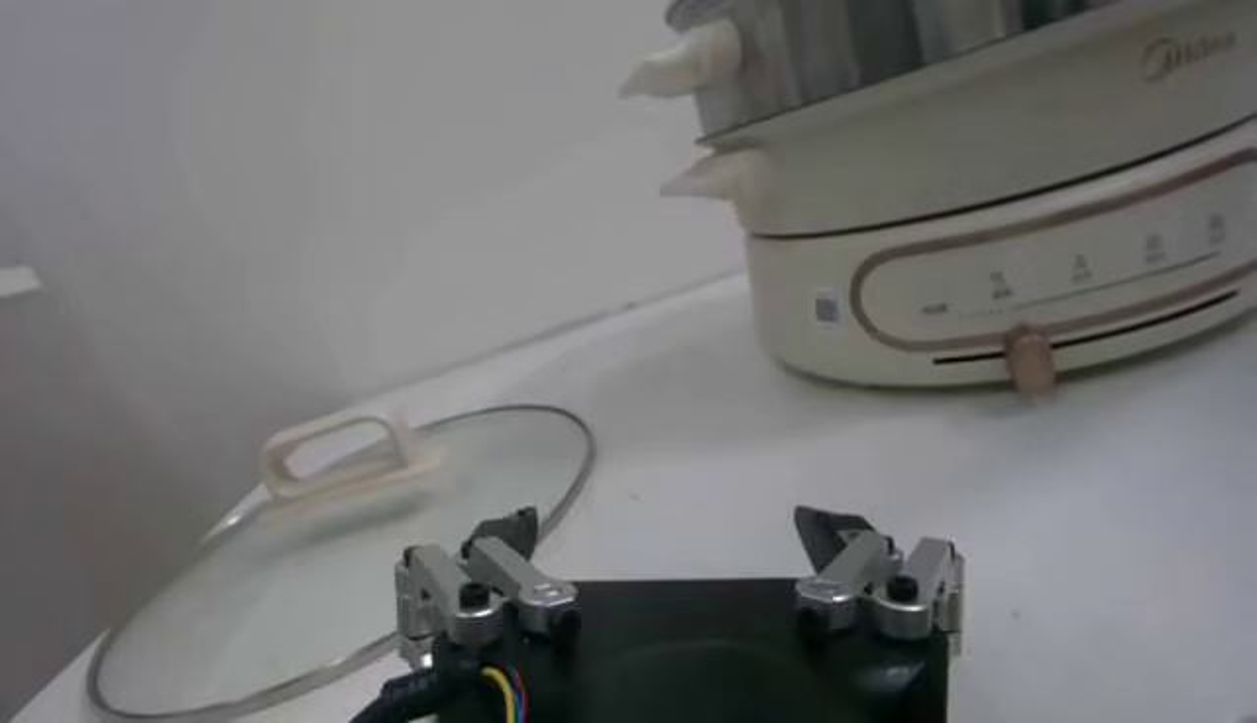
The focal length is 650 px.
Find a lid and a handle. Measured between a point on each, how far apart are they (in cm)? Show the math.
Lid: pixel (272, 617), depth ≈ 32.3 cm
Handle: pixel (407, 460), depth ≈ 37.9 cm
Offset across the image ≈ 8.7 cm
Depth offset = 37.9 - 32.3 = 5.6 cm
Distance = √(offset across the image² + depth offset²) = √(8.7² + 5.6²) = 10.3 cm
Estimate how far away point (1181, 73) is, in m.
0.23
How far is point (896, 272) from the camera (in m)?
0.29
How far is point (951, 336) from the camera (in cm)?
28.3
